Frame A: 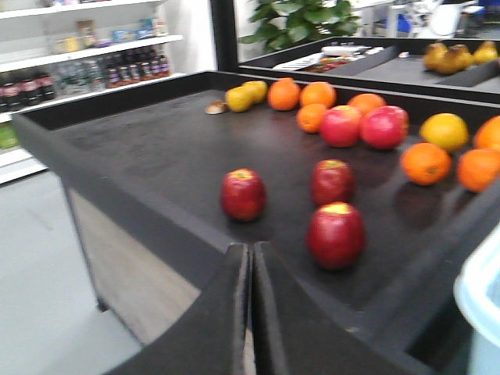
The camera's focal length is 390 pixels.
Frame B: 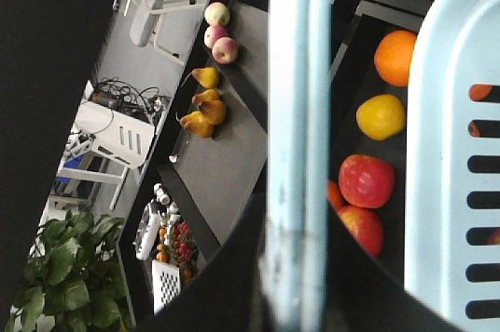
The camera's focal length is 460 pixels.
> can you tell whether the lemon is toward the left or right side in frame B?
Right.
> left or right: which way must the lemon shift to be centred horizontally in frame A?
Left.
